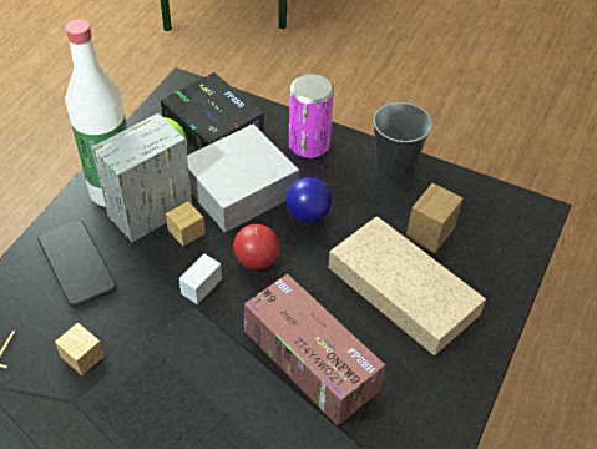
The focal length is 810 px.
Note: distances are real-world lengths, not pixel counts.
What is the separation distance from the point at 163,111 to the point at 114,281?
13.49 inches

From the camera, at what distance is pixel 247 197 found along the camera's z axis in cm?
117.0

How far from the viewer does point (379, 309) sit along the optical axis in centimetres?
111.1

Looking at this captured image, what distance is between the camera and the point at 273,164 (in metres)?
1.210

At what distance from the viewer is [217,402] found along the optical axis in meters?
1.000

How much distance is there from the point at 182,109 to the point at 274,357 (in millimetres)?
472

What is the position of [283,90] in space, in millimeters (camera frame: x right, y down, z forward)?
(-46, -410, 2485)

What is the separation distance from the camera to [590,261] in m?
2.088

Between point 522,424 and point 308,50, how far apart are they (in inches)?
54.17

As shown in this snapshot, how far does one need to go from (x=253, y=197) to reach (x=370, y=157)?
0.229 m

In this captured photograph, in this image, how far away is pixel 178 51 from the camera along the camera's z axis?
8.513ft

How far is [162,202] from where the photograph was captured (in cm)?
116.6

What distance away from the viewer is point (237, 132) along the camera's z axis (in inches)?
49.27

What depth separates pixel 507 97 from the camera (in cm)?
248.7

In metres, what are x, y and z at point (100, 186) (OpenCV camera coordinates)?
(-0.294, -0.057, 1.186)

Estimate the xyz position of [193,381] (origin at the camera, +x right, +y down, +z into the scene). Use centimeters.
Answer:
(-13.4, 20.0, 101.8)

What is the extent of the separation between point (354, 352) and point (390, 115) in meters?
0.436

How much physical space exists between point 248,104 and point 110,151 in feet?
0.988
